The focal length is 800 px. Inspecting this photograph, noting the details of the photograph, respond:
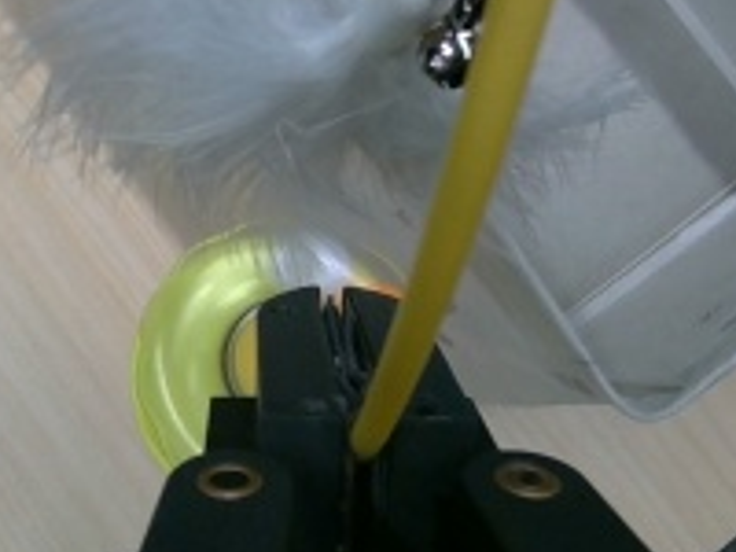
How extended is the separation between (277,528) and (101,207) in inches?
16.95

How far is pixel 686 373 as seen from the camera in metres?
0.318

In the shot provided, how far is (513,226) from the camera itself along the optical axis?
0.503 m

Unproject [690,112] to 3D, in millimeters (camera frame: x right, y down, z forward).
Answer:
(199, -102, 536)

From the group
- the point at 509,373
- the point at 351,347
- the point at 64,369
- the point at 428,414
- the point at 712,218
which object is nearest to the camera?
the point at 428,414

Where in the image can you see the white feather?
(218,46)

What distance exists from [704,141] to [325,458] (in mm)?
510

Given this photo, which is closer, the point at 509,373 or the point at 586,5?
the point at 509,373

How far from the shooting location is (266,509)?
0.224ft

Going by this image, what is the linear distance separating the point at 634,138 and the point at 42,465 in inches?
16.18

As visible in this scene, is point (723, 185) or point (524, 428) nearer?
point (524, 428)

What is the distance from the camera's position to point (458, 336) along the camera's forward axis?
39.4 cm

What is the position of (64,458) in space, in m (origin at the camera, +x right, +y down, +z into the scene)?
(-0.175, 0.105, 0.438)

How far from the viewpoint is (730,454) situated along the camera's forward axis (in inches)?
20.08

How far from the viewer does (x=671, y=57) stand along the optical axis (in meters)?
0.539

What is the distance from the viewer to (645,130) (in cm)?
53.0

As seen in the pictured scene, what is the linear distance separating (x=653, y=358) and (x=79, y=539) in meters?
0.315

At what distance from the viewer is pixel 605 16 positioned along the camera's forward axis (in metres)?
0.537
